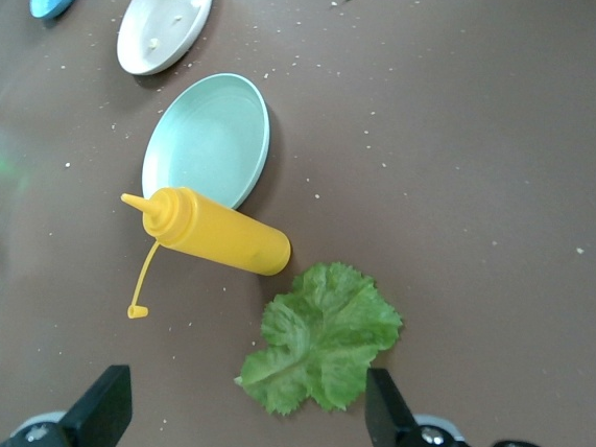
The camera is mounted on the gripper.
- Of the green lettuce leaf or the yellow mustard bottle at 187,222, which would a right-moving sweep hit last?
- The green lettuce leaf
- To shift a digital zoom from framing the green lettuce leaf to framing the yellow mustard bottle at 187,222, which horizontal direction must the view pan in the image, left or right?
- Left
- If the photo were rotated 90 degrees clockwise, which would be further right: the green lettuce leaf or the yellow mustard bottle at 187,222?
- The yellow mustard bottle
